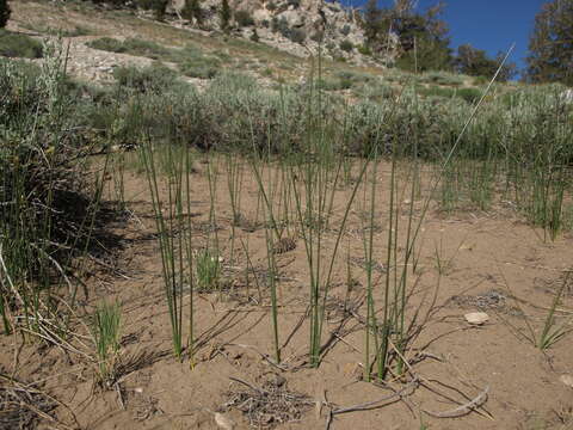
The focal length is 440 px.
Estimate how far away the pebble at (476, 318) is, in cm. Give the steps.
Endpoints: (464, 319), (489, 317)
Real size ~ 8.1 cm
Apparent size = sqrt((489 - 464)**2 + (319 - 317)**2) = 25 px
Depth = focal length * real size / apparent size = 440 * 8.1 / 25 = 142.6 cm
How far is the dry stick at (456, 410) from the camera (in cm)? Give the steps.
Endpoints: (423, 413), (488, 390)
Real size ~ 15.7 cm
Apparent size = sqrt((488 - 423)**2 + (413 - 390)**2) = 69 px
Depth = focal length * real size / apparent size = 440 * 15.7 / 69 = 100.1 cm
